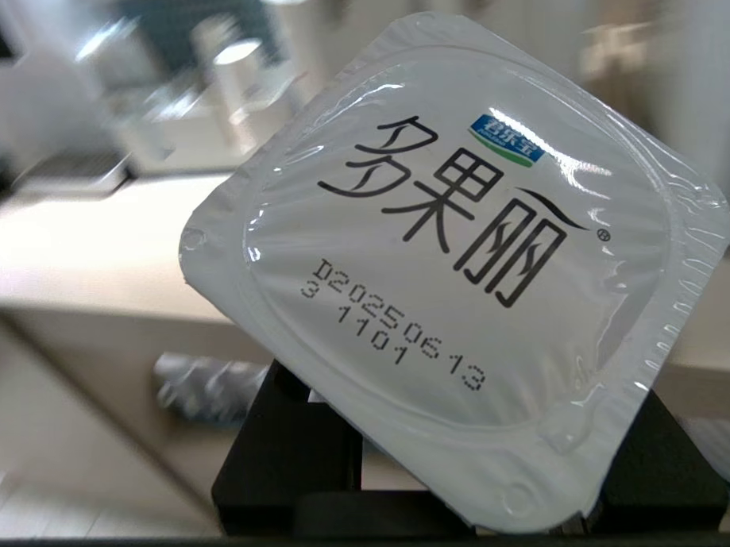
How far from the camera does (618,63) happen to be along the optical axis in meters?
0.801

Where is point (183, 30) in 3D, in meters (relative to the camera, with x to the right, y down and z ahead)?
(-0.283, -0.380, 0.831)

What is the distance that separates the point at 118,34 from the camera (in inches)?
32.14

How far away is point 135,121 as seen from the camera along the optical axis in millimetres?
806

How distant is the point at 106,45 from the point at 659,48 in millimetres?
765

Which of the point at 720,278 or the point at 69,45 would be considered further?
the point at 69,45

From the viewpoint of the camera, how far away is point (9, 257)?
792mm

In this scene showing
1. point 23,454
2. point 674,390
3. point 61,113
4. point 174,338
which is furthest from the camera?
point 23,454

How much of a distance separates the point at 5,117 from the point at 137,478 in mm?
752

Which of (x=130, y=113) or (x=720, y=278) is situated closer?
(x=720, y=278)

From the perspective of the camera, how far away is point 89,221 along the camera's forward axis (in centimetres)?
81.9

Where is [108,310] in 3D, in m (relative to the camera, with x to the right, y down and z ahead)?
(-0.313, 0.045, 0.657)

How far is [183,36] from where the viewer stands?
839 mm

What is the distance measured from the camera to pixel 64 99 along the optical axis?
86.9cm

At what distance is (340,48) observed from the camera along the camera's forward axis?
0.655 metres

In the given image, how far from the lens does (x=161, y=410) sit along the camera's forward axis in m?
1.076

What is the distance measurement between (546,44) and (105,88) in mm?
654

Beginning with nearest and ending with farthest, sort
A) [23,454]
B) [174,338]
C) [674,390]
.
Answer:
1. [674,390]
2. [174,338]
3. [23,454]

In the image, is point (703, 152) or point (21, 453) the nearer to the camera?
point (703, 152)

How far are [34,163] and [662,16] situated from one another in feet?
3.293

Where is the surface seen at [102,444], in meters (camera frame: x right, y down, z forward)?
(-0.506, 0.332, 1.037)

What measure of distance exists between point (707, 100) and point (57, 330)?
0.832 metres

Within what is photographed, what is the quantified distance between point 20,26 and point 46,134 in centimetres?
24.6
